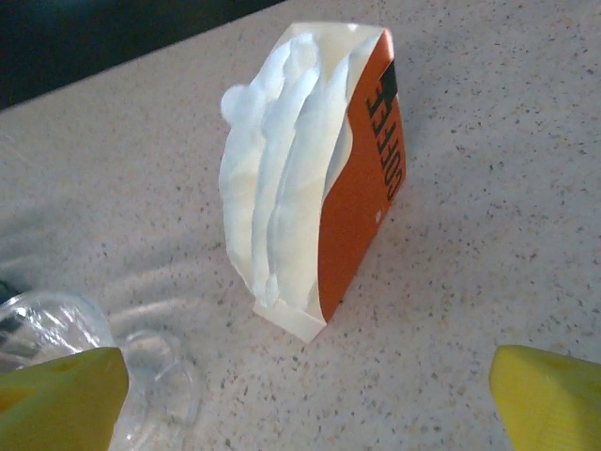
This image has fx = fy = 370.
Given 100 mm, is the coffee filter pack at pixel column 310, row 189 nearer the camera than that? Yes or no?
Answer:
no
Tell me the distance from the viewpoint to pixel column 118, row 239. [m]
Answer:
around 0.304 m
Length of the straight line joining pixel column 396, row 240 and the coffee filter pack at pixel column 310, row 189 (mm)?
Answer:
around 92 mm
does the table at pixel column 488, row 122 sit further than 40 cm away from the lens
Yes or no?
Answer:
no
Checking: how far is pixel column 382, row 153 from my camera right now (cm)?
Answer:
around 20.0 cm
